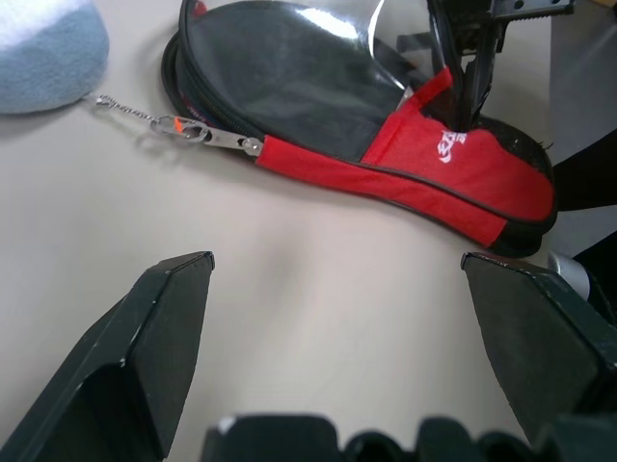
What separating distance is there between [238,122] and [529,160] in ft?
0.624

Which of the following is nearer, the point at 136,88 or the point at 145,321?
the point at 145,321

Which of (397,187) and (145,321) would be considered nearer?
(145,321)

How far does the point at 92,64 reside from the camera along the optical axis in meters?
0.205

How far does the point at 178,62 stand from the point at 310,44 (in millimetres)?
88

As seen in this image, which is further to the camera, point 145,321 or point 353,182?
point 353,182

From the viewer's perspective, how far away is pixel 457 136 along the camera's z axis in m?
0.244

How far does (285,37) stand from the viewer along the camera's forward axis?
24.7cm

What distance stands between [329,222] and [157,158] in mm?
98

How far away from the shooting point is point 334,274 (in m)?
0.194

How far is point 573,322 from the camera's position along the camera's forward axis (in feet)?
0.212

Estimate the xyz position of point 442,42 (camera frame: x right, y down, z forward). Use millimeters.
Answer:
(86, -123, 243)

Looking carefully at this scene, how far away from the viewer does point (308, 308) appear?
0.600ft

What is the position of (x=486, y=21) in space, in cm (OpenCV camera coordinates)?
(11.1, -13.2, 23.3)

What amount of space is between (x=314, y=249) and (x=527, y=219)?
128 millimetres

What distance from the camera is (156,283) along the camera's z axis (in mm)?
73

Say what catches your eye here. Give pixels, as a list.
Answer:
- thin chain (123,110)

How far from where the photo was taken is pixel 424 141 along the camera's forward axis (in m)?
0.235
